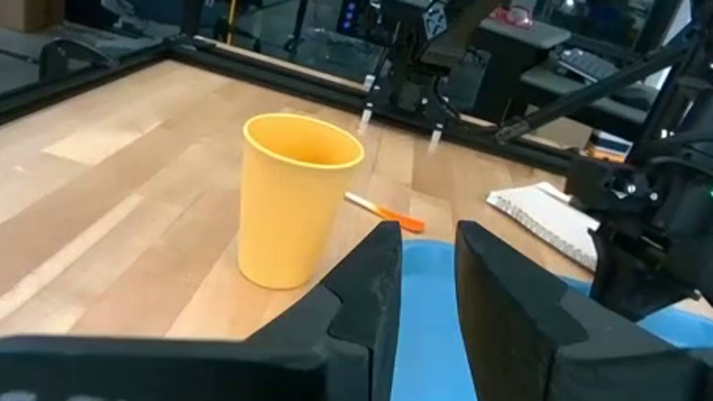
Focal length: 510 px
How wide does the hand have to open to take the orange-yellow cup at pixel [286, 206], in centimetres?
6.9

